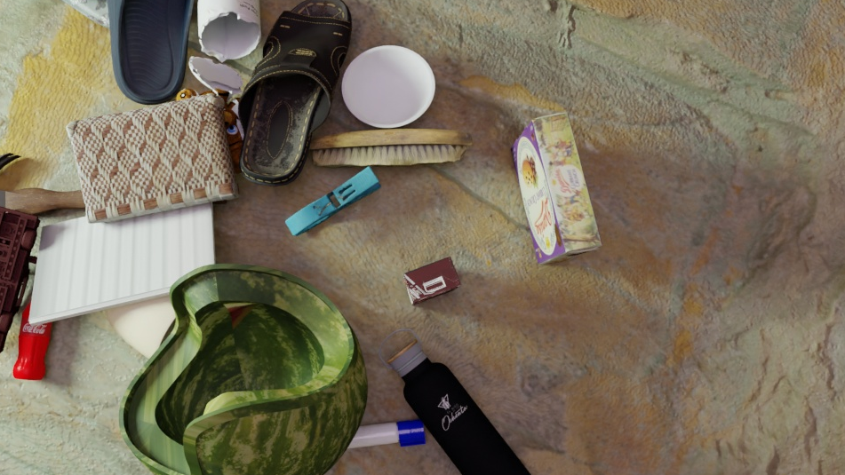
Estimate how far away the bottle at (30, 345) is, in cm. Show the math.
Edges: (29, 301), (17, 378)
True size ≈ 9.5 cm
Size in pixels = √((29 − 17)² + (378 − 301)²) = 78 px
Focal length ≈ 820 px
Distance = focal length × true size / size in pixels = 820 × 9.5 / 78 = 99.9 cm
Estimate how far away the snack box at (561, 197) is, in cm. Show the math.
Edges: (535, 118), (570, 255)
True size ≈ 15.7 cm
Size in pixels = √((570 − 535)² + (255 − 118)²) = 141 px
Distance = focal length × true size / size in pixels = 820 × 15.7 / 141 = 91.3 cm
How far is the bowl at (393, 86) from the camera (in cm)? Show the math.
Edges: (341, 86), (435, 86)
True size ≈ 11.4 cm
Size in pixels = 435 − 341 = 94 px
Distance = focal length × true size / size in pixels = 820 × 11.4 / 94 = 99.4 cm
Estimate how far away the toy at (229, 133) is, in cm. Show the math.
Edges: (177, 93), (240, 170)
True size ≈ 12.1 cm
Size in pixels = √((240 − 177)² + (170 − 93)²) = 99 px
Distance = focal length × true size / size in pixels = 820 × 12.1 / 99 = 100.2 cm
